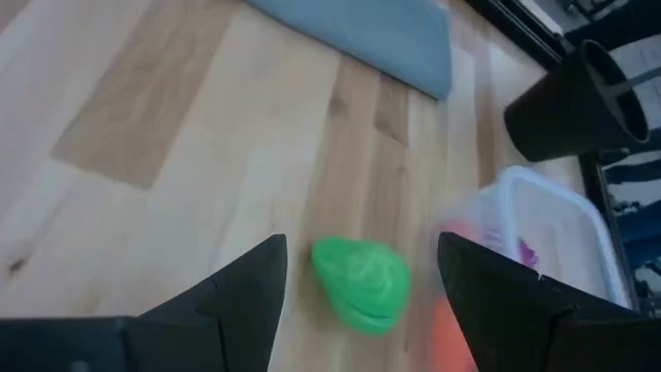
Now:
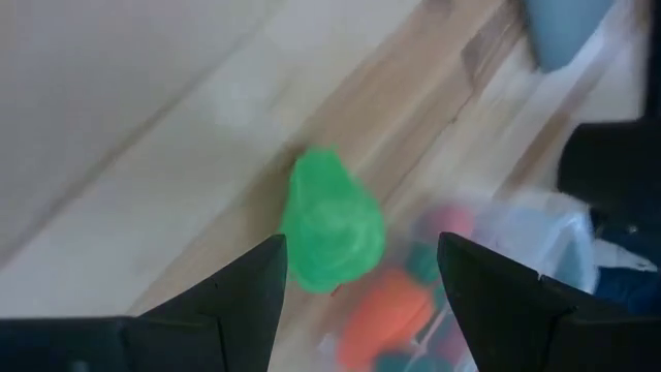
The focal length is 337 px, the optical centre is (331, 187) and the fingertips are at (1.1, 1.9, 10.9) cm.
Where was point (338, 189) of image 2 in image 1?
[353, 248]
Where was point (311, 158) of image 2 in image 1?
[319, 249]
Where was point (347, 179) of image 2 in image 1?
[354, 242]
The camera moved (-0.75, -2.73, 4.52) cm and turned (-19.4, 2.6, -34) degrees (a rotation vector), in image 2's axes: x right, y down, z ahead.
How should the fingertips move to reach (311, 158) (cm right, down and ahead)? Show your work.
Match in image 1: (319, 249)
Lens distortion: small
Corrected for the turn = (319, 249) rotated by (19.4, -2.6, 34) degrees = (305, 118)
Disparity in y = 118 - 158 = -40 px
Pixels from centre = 118 - 187 = -69 px
Depth = (focal length × move down - pixels from centre × move ahead) / disparity = (337 × (-2.73) - (-69) × 4.52) / (-40) = (-920.01 - (-311.88)) / (-40) = -608.13 / (-40) = 15.2 cm
Right of the camera = (x - centre x) × depth / focal length = (311 - 331) × 15.2 / 337 = -0.9 cm
Down from the camera = (y - centre y) × depth / focal length = (158 - 187) × 15.2 / 337 = -1.3 cm
Offset = (right, down, depth) - fingertips = (-0.9, -1.3, 15.2) - (1.1, 1.9, 10.9) = (-2.0, -3.2, 4.3) cm
Between the fingers? no
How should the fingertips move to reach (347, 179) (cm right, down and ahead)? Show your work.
Match in image 1: (354, 242)
Lens distortion: small
Corrected for the turn = (354, 242) rotated by (19.4, -2.6, 34) degrees = (338, 132)
Disparity in y = 132 - 179 = -47 px
Pixels from centre = 132 - 187 = -55 px
Depth = (focal length × move down - pixels from centre × move ahead) / disparity = (337 × (-2.73) - (-55) × 4.52) / (-47) = (-920.01 - (-248.6)) / (-47) = -671.41 / (-47) = 14.3 cm
Right of the camera = (x - centre x) × depth / focal length = (347 - 331) × 14.3 / 337 = 0.7 cm
Down from the camera = (y - centre y) × depth / focal length = (179 - 187) × 14.3 / 337 = -0.3 cm
Offset = (right, down, depth) - fingertips = (0.7, -0.3, 14.3) - (1.1, 1.9, 10.9) = (-0.4, -2.2, 3.4) cm
Between the fingers? no
